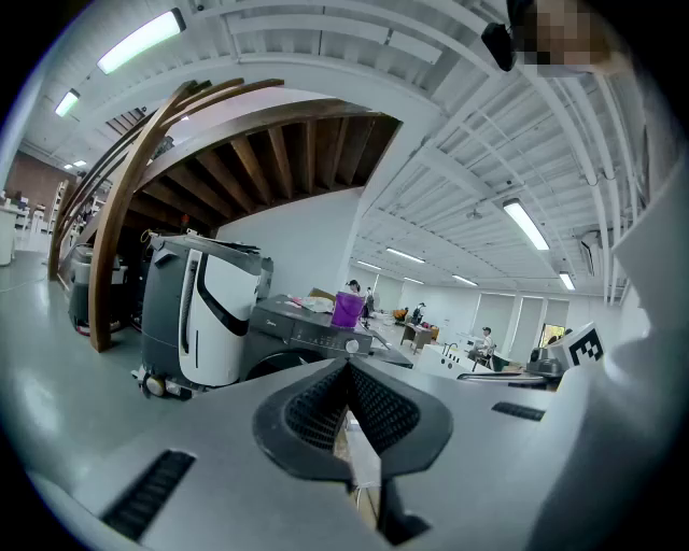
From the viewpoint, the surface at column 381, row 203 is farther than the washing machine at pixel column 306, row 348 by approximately 6.3 ft.
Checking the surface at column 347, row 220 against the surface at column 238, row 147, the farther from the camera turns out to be the surface at column 347, row 220.
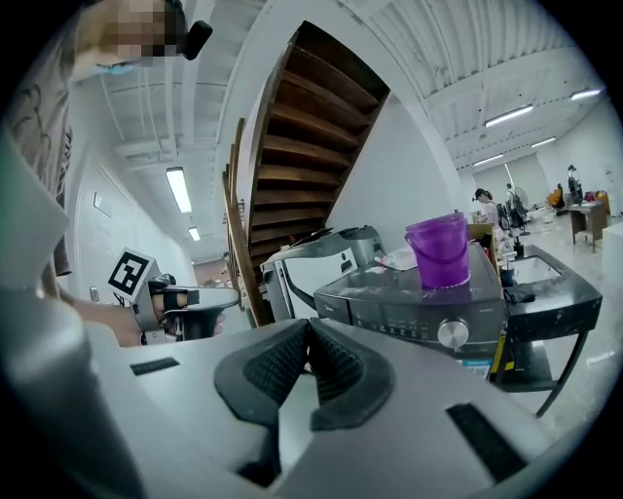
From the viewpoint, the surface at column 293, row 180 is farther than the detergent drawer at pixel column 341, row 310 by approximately 3.2 ft.
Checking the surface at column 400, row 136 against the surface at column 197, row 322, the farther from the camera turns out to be the surface at column 400, row 136.
